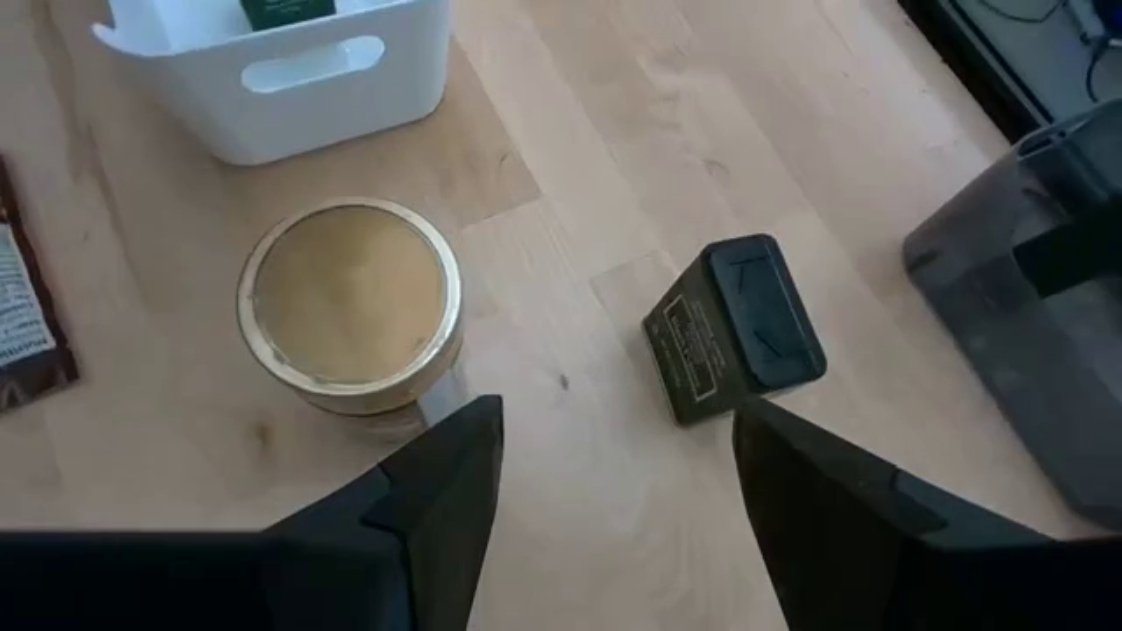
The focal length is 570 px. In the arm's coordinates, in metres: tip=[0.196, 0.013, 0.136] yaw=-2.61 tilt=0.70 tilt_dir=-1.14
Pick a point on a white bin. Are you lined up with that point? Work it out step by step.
White bin: at (283, 90)
Going straight down, the gripper lands at: (554, 474)
Error right in the image ~ -0.122 m
Error up in the image ~ 0.150 m
Image right, in the arm's axes = (cos(yaw), sin(yaw)) = (cos(-2.61), sin(-2.61)) = (-0.862, -0.507)
Image up, in the arm's axes = (-sin(yaw), cos(yaw)) = (0.507, -0.862)
Move = error right * image right + error up * image up = -0.122 * (-0.862, -0.507) + 0.150 * (0.507, -0.862) = (0.181, -0.067) m
New position = tip + move = (0.196, 0.013) + (0.181, -0.067) = (0.377, -0.054) m
Distance to move = sqrt(0.181**2 + (-0.067)**2) = 0.193 m
Lined up (within 0.02 m)? 0.193 >= 0.02, so no
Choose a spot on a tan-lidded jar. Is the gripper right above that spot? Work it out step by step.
Tan-lidded jar: at (347, 286)
Going straight down, the gripper lands at: (554, 474)
Error right in the image ~ -0.066 m
Error up in the image ~ 0.040 m
Image right, in the arm's axes = (cos(yaw), sin(yaw)) = (cos(-2.61), sin(-2.61)) = (-0.862, -0.507)
Image up, in the arm's axes = (-sin(yaw), cos(yaw)) = (0.507, -0.862)
Move = error right * image right + error up * image up = -0.066 * (-0.862, -0.507) + 0.040 * (0.507, -0.862) = (0.077, -0.001) m
New position = tip + move = (0.196, 0.013) + (0.077, -0.001) = (0.273, 0.012) m
Distance to move = sqrt(0.077**2 + (-0.001)**2) = 0.077 m
Lined up (within 0.02 m)? 0.077 >= 0.02, so no
